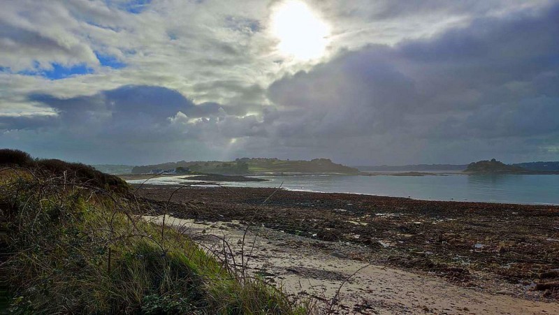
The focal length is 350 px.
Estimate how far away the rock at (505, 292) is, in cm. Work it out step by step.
Edges: (495, 292), (515, 293)
Actual size: about 39.0 cm
Size in pixels = sqrt((515 - 495)^2 + (293 - 292)^2) = 20 px
Depth = focal length * actual size / size in pixels = 350 * 39.0 / 20 = 682.5 cm
